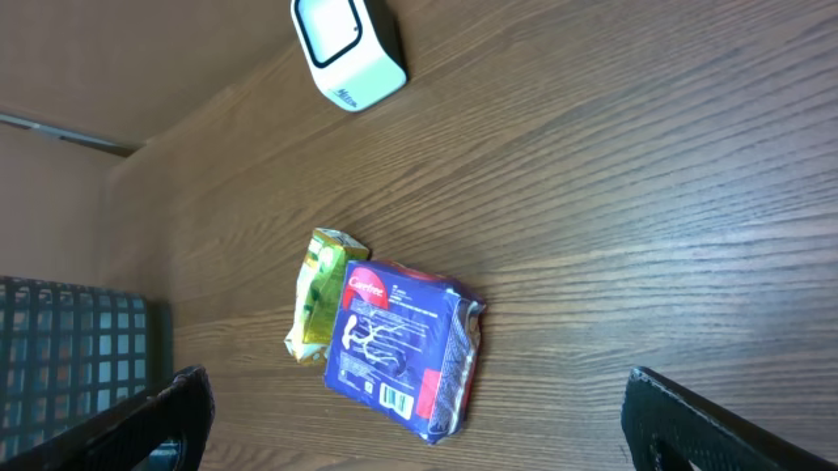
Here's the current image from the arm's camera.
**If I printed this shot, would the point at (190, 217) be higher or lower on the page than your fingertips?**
Higher.

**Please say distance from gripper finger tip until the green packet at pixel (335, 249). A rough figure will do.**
34 cm.

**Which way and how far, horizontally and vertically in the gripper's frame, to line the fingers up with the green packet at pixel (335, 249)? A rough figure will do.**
Left: 8 cm, down: 12 cm.

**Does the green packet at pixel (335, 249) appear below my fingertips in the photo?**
No.

